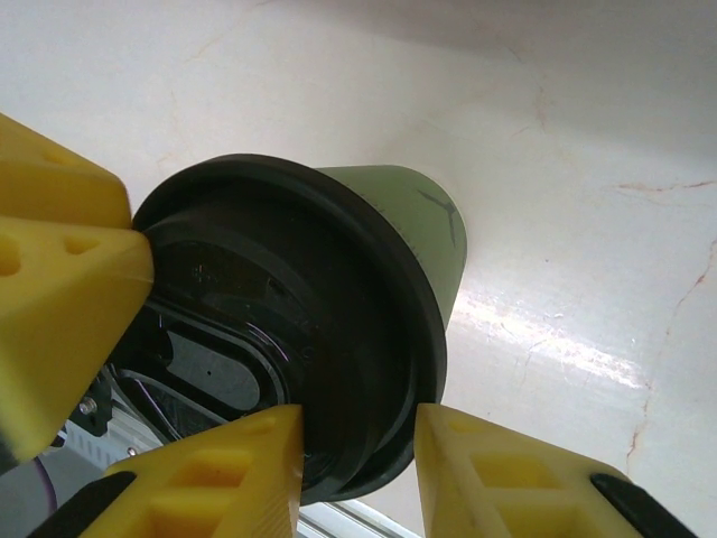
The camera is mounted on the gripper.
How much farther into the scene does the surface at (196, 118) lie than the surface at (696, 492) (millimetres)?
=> 44
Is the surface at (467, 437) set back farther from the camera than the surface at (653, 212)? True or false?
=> False
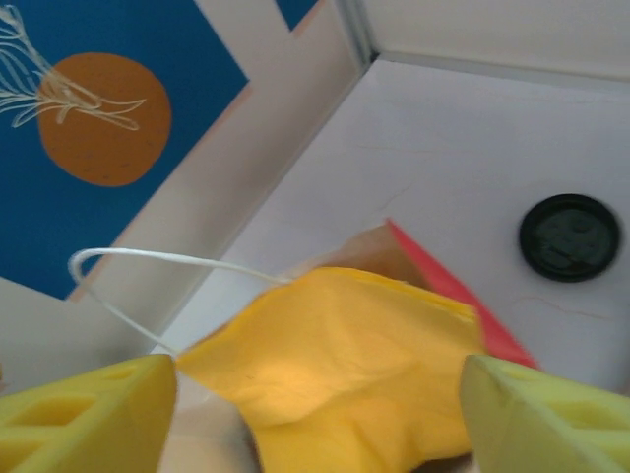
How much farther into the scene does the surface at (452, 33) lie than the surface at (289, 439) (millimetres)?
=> 305
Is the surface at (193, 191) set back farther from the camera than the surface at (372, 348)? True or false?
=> True
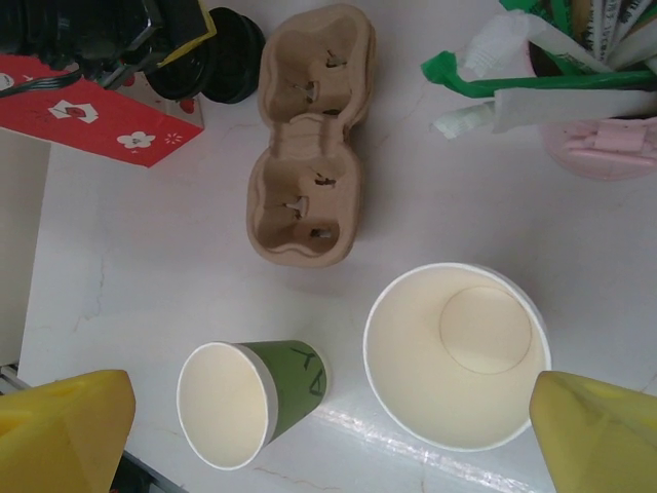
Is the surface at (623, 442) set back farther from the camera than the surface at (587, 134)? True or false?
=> False
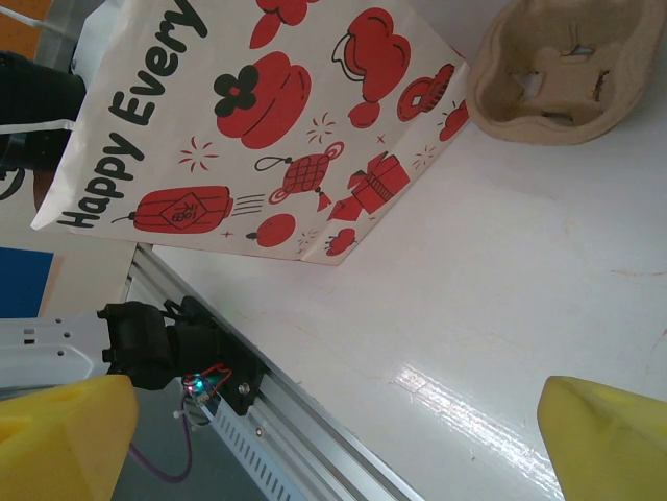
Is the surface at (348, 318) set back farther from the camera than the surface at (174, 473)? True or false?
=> False
